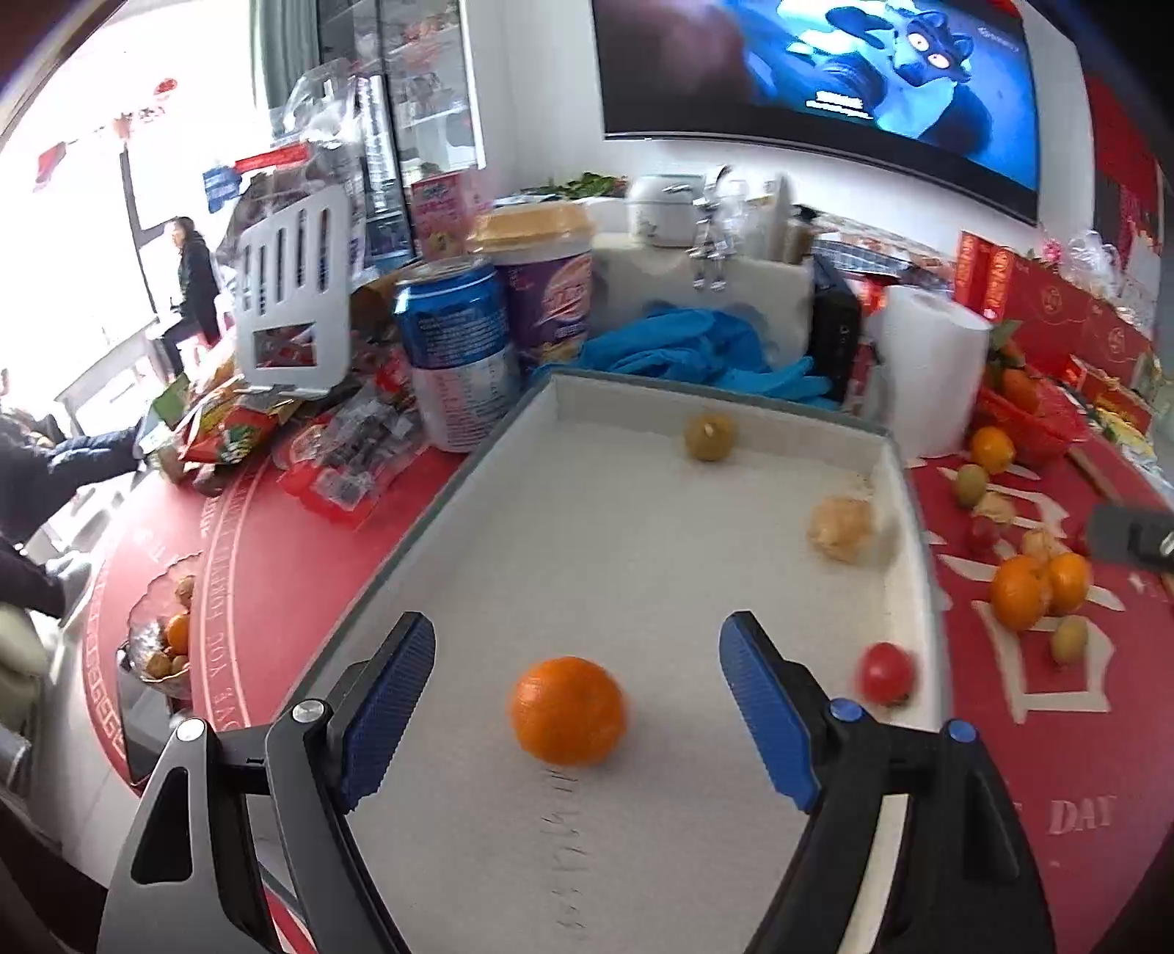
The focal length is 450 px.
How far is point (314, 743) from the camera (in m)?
0.062
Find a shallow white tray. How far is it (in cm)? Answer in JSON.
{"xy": [906, 514], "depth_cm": 16.6}
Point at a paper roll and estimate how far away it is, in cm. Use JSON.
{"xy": [927, 368], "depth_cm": 20.5}
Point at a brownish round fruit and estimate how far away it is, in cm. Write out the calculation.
Pixel: (709, 438)
Edge pixels: (711, 412), (711, 463)
Apparent size = 463 − 412 = 51 px
Actual size ≈ 2.8 cm
Depth = focal length × actual size / apparent size = 450 × 2.8 / 51 = 24.7 cm
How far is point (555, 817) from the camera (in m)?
0.119
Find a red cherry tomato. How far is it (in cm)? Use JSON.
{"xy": [886, 672], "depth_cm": 12.4}
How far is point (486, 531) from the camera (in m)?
0.216
